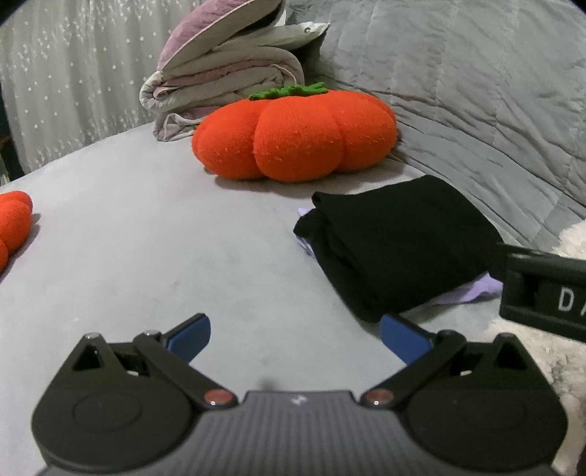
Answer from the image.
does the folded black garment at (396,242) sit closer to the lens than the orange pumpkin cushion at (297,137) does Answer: yes
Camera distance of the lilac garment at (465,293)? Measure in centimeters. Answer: 23.6 cm
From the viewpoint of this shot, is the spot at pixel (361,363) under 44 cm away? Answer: yes
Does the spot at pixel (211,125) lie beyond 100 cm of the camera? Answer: no
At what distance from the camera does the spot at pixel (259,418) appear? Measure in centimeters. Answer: 5.2 cm
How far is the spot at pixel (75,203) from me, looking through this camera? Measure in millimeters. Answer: 473 mm
